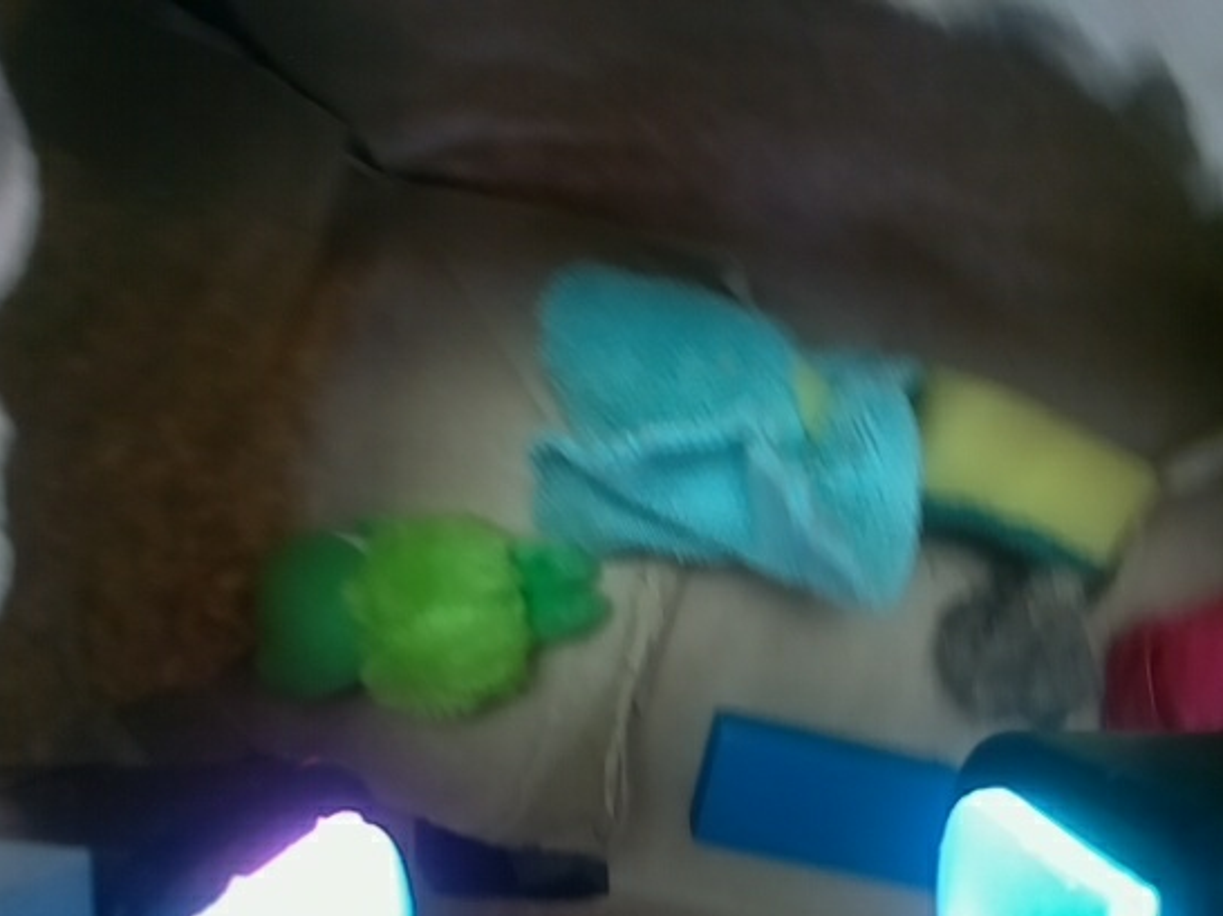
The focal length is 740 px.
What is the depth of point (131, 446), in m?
0.14
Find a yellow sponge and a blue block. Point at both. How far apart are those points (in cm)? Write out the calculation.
Yellow sponge: at (1031, 475), depth ~ 15.3 cm
Blue block: at (823, 802), depth ~ 17.9 cm
Offset across the image ~ 8.6 cm
Depth offset = 17.9 - 15.3 = 2.6 cm
Distance = sqrt(offset across the image**2 + depth offset**2) = sqrt(8.6**2 + 2.6**2) = 9.0 cm
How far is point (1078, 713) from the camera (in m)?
0.17
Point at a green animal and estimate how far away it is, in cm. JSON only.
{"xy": [431, 612], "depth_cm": 15.9}
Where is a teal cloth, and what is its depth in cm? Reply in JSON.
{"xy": [708, 449], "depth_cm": 13.3}
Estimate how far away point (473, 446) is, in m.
0.19
